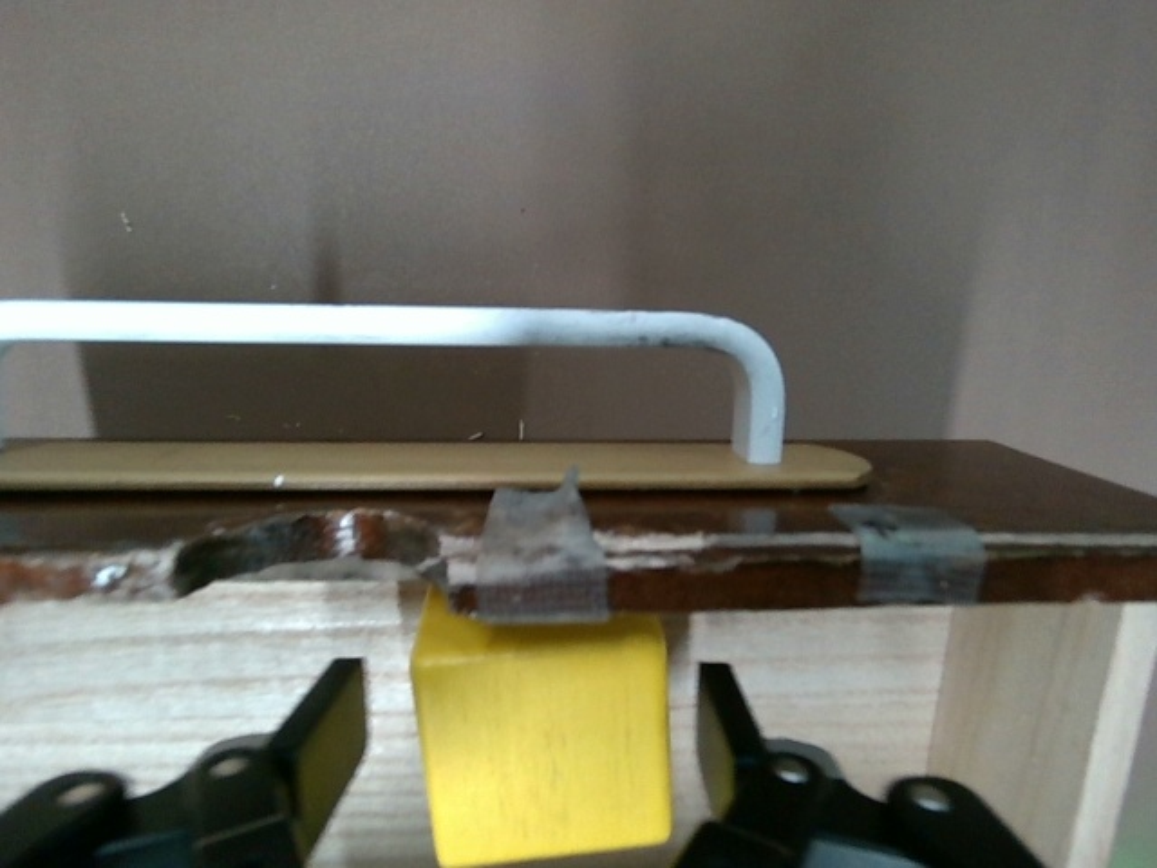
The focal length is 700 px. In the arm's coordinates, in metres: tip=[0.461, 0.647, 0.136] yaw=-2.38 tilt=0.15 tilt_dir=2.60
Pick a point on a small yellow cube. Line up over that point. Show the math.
Small yellow cube: at (545, 736)
Going straight down, the gripper lands at: (536, 691)
Offset right in the picture ≈ 0.003 m
Offset up in the picture ≈ 0.009 m, ignoring height (the point only appears below the landing spot because of the viewpoint)
Picture right, in the arm's axes = (cos(yaw), sin(yaw)) = (cos(-2.38), sin(-2.38)) = (-0.724, -0.690)
Picture up, in the arm's axes = (-sin(yaw), cos(yaw)) = (0.690, -0.724)
Move = offset right × picture right + offset up × picture up = 0.003 × (-0.724, -0.690) + 0.009 × (0.690, -0.724) = (0.004, -0.009) m
New position = tip + move = (0.461, 0.647) + (0.004, -0.009) = (0.465, 0.638) m
Length of the move = √(0.004² + (-0.009)²) = 0.010 m
Lined up before moving (within 0.02 m)? 0.010 < 0.02, so yes
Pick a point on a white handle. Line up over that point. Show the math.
White handle: at (26, 320)
Going straight down, the gripper lands at: (536, 691)
Offset right in the picture ≈ -0.089 m
Offset up in the picture ≈ 0.089 m
Picture right, in the arm's axes = (cos(yaw), sin(yaw)) = (cos(-2.38), sin(-2.38)) = (-0.724, -0.690)
Picture up, in the arm's axes = (-sin(yaw), cos(yaw)) = (0.690, -0.724)
Move = offset right × picture right + offset up × picture up = -0.089 × (-0.724, -0.690) + 0.089 × (0.690, -0.724) = (0.126, -0.003) m
New position = tip + move = (0.461, 0.647) + (0.126, -0.003) = (0.587, 0.644) m
Length of the move = √(0.126² + (-0.003)²) = 0.126 m
Lined up before moving (within 0.02 m)? 0.126 ≥ 0.02, so no
